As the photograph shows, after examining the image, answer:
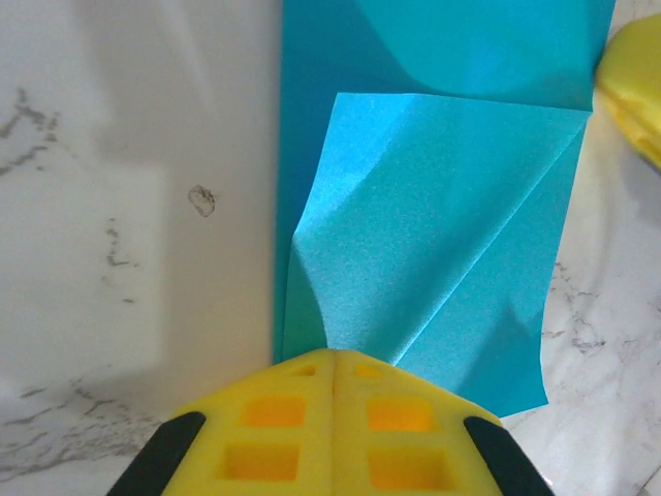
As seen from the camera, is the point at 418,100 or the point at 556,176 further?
the point at 556,176

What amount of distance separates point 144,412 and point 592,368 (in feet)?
0.584

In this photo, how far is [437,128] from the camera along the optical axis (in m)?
0.088

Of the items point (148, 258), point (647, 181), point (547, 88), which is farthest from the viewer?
point (647, 181)

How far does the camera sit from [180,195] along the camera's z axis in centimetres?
6.5

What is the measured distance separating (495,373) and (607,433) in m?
0.130

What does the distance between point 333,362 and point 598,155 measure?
10.7 cm

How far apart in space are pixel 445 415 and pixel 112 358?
0.181 ft

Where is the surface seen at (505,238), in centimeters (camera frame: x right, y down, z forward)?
(4.9, -0.2, 11.2)

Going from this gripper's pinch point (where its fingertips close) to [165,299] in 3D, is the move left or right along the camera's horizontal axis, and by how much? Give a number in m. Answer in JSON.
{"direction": "left", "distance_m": 0.029}

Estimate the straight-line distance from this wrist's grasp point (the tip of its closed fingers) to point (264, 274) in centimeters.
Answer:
3.3

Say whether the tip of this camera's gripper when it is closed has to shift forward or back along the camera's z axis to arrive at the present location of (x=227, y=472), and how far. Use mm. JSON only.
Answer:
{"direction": "back", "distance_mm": 37}

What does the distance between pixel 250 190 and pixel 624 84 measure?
0.101 m

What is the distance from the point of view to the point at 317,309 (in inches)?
3.39

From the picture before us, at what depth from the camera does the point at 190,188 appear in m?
0.065

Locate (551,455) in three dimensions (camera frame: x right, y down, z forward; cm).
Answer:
(9.7, 9.2, 17.6)

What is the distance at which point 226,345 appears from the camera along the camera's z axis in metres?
0.077

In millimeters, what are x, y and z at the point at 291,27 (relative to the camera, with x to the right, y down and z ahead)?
(-6, -36, 66)

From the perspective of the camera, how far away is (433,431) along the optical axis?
6.0 cm

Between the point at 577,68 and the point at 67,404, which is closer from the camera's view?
the point at 67,404

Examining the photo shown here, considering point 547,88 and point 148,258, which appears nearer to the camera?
point 148,258

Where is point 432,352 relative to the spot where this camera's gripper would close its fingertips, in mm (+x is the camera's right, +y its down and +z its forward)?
(27, -1, 15)

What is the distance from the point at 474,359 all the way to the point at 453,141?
67mm

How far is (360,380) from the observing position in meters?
0.075

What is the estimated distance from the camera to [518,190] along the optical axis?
0.108m

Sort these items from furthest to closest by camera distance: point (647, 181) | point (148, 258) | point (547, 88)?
point (647, 181) > point (547, 88) > point (148, 258)

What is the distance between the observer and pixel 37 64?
51 millimetres
